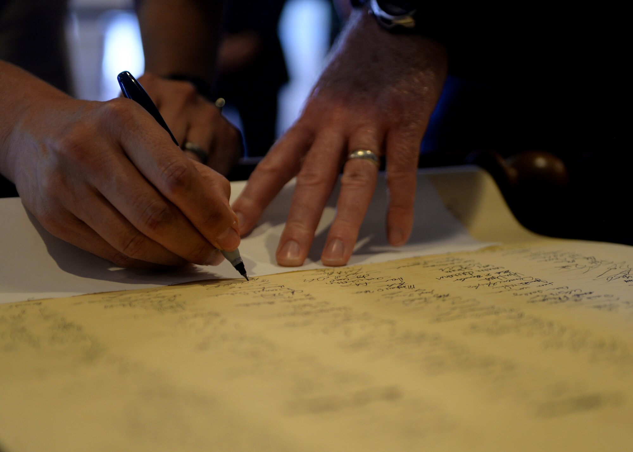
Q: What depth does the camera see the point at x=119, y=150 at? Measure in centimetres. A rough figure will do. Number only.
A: 26
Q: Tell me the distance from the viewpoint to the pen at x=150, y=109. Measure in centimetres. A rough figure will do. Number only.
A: 30
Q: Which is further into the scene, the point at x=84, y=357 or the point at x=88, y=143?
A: point at x=88, y=143
